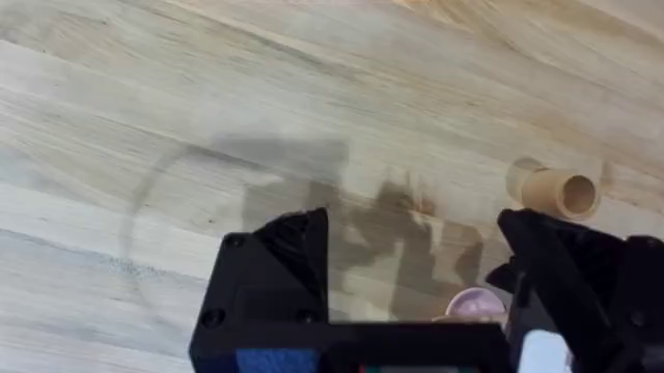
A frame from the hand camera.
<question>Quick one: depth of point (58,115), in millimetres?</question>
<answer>392</answer>
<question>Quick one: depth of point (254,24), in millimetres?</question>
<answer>422</answer>
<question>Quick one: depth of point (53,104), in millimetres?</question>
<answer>391</answer>
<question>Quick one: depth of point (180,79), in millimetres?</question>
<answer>410</answer>
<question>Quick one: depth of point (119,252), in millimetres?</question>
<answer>405</answer>
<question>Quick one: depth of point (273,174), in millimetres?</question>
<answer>429</answer>
